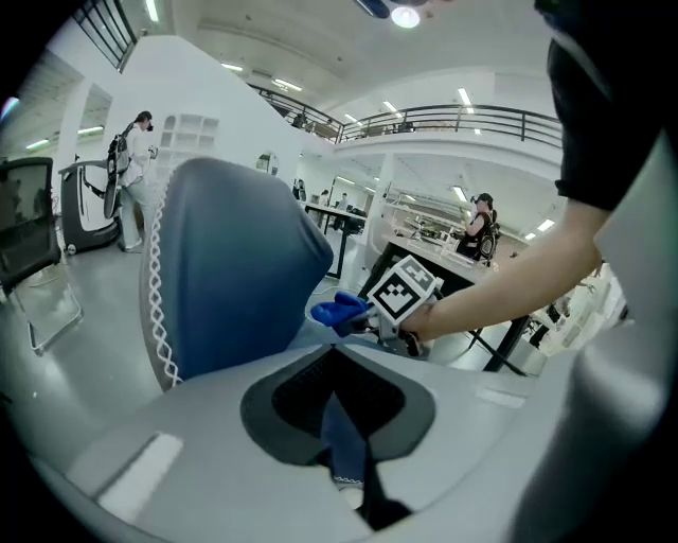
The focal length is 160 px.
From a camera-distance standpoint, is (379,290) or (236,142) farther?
(236,142)

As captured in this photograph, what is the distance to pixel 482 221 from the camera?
4.362 feet

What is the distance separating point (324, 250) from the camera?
45.6 centimetres

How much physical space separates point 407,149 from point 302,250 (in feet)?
12.462

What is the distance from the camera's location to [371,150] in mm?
3391

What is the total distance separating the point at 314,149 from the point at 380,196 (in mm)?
2718

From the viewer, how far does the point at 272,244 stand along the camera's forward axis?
0.899 feet

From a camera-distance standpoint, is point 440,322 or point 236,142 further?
point 236,142

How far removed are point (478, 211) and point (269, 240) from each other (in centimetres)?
207.0

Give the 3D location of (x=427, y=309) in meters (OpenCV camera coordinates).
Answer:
(0.139, 0.059, 0.224)

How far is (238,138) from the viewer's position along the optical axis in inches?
79.61

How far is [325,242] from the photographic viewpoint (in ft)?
1.501

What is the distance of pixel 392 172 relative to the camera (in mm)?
3192

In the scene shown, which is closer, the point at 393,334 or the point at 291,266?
the point at 393,334

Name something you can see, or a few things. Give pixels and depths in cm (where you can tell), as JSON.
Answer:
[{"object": "person", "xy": [132, 175]}, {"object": "chair", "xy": [228, 270]}, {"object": "cloth", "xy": [337, 313], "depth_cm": 30.4}]

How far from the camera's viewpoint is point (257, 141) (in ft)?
7.441

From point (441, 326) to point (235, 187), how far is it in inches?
13.98

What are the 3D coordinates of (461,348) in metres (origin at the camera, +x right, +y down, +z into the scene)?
(1.145, 0.716, 1.171)
